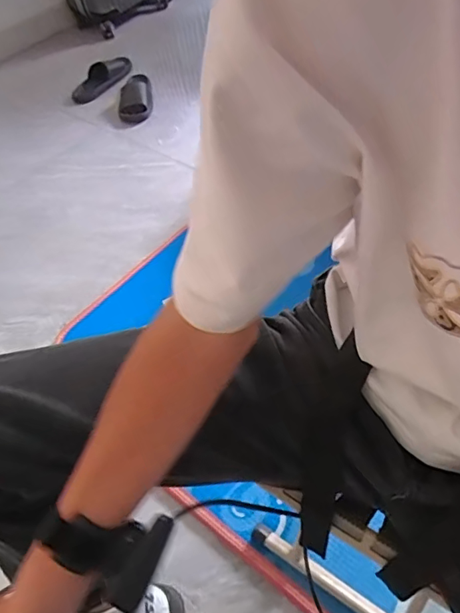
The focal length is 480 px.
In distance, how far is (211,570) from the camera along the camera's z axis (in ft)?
2.555

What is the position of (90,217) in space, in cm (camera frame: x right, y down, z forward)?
(-37.9, -24.1, 132.4)

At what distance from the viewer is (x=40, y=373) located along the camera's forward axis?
434 millimetres

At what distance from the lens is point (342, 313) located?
421mm

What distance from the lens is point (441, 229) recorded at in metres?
0.226

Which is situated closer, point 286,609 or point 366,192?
point 366,192

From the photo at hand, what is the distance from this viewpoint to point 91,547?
36.0 cm

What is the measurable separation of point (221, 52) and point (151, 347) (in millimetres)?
219

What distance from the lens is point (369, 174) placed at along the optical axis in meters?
0.222

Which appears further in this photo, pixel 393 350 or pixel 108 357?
pixel 108 357

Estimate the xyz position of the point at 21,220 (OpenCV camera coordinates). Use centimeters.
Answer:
(-57.0, -23.6, 134.2)

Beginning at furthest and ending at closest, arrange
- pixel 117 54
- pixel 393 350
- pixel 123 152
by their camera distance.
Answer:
1. pixel 117 54
2. pixel 123 152
3. pixel 393 350

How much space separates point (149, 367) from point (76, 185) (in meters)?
1.218

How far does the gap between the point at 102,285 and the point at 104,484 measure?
0.872 m

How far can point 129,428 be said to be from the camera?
0.359 meters

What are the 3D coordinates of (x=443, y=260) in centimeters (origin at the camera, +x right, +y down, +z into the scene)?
(10.6, -2.3, 23.6)

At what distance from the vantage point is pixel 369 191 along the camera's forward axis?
0.232 m

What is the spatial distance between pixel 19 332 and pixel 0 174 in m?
0.592

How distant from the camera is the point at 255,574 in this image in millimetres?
765

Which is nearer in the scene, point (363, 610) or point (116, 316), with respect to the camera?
point (363, 610)

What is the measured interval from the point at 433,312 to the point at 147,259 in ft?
3.312

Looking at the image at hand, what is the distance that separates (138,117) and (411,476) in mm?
1516

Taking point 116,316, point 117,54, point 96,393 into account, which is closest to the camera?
point 96,393
